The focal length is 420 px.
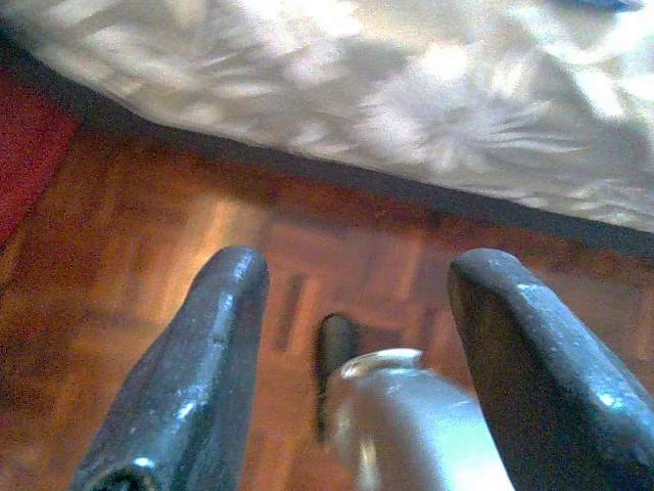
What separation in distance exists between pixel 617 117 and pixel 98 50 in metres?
0.455

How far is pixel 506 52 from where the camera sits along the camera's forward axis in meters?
0.309

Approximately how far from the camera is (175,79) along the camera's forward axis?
1.252ft

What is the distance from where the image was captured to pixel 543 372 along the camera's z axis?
0.063 metres

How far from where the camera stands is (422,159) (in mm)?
438

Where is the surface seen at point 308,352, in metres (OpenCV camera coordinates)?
(-0.033, 0.180, 0.684)

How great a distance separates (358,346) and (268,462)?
237 millimetres

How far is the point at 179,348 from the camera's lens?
0.204 ft

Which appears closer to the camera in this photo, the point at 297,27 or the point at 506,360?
the point at 506,360

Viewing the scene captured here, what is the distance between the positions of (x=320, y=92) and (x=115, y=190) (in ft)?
1.634

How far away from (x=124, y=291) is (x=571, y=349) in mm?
732

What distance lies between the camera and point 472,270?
0.093 meters

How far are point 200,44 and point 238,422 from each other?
34.2 centimetres

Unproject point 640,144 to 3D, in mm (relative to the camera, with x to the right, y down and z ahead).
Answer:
(265, -84, 345)

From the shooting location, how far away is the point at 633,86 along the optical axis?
31.4 centimetres

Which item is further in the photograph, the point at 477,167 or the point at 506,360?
the point at 477,167

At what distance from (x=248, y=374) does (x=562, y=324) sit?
0.057 metres

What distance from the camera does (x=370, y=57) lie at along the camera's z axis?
0.324m

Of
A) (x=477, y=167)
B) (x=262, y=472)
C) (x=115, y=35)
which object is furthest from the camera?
(x=262, y=472)

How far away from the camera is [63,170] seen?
70.3cm

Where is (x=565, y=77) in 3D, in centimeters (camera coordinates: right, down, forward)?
(18.3, -12.8, 31.3)

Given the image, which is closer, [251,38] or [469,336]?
[469,336]

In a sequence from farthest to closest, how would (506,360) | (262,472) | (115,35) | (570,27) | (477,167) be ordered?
(262,472), (477,167), (115,35), (570,27), (506,360)
